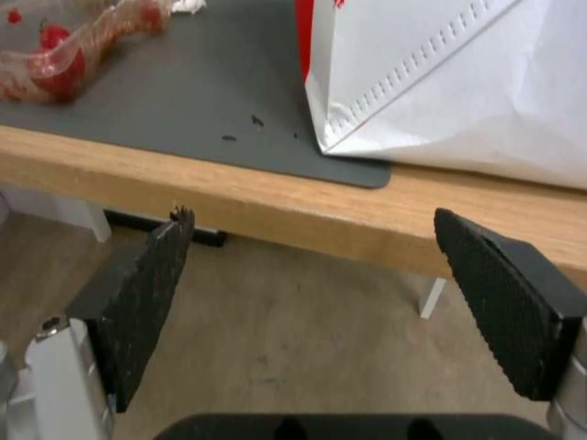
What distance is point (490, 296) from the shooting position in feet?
0.303

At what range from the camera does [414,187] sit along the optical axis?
7.58 inches

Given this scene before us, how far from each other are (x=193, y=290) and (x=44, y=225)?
722 mm

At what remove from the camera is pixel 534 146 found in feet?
0.561

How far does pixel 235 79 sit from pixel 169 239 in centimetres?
20.0

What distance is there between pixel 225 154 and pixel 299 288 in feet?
3.085

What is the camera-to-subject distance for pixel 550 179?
182 millimetres

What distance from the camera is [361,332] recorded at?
1.021 metres

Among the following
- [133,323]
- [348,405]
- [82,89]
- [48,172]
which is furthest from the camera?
[348,405]

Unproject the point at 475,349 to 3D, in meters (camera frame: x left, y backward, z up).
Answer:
(-0.614, -1.006, -0.326)

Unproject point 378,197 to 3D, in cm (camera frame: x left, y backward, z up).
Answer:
(-5.2, -18.6, 1.1)

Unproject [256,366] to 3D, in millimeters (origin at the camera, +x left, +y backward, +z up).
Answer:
(120, -938, -345)

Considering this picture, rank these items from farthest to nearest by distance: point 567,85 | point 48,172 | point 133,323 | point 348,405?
point 348,405, point 48,172, point 567,85, point 133,323

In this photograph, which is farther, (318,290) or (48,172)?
(318,290)

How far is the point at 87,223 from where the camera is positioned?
48.39 inches

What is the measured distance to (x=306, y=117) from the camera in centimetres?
23.4

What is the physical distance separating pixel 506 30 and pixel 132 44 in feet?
1.077

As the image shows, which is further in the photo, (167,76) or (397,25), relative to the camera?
(167,76)

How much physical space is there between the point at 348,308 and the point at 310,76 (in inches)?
37.04

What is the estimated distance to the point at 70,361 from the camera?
61 mm

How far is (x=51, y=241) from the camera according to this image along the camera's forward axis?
1.195 metres

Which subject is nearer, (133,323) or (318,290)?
(133,323)
